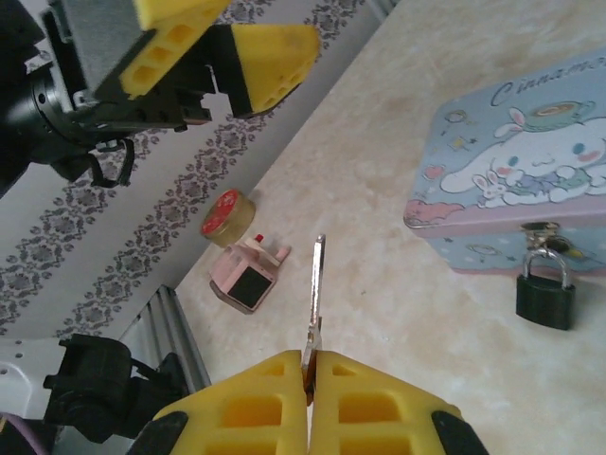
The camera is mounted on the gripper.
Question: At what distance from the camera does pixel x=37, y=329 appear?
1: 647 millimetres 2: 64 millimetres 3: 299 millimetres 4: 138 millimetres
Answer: 1

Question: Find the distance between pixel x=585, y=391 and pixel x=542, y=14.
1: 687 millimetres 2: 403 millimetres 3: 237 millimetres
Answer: 2

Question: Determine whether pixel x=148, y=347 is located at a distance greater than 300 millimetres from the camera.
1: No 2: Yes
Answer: 2

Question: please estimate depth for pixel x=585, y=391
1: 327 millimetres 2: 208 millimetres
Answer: 2

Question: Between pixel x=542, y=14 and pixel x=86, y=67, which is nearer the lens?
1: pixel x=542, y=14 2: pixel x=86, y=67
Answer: 2

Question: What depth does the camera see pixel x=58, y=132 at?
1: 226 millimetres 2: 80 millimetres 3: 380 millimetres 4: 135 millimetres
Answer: 1

